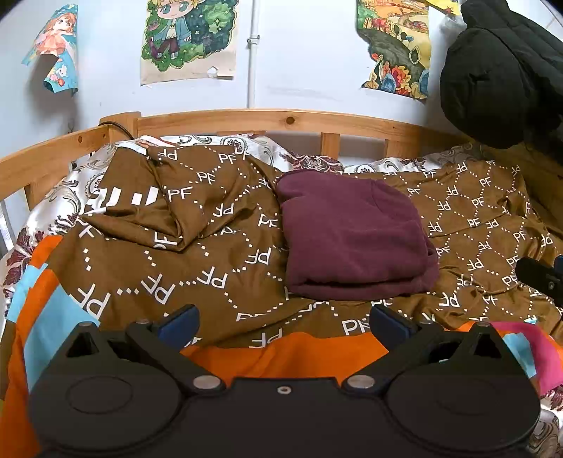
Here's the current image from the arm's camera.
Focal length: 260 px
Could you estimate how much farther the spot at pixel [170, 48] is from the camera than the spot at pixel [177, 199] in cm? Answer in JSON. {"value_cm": 19.7}
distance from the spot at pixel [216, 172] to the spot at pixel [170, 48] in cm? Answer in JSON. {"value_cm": 45.8}
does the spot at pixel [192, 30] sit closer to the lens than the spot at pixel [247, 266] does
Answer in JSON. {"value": false}
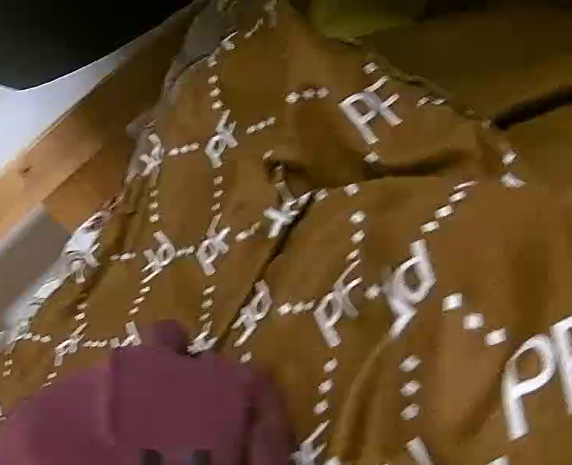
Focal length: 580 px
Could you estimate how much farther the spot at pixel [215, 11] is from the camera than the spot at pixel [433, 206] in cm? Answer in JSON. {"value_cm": 26.0}
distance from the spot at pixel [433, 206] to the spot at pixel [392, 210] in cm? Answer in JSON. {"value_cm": 2.5}
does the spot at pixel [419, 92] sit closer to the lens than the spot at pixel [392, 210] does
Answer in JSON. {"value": false}
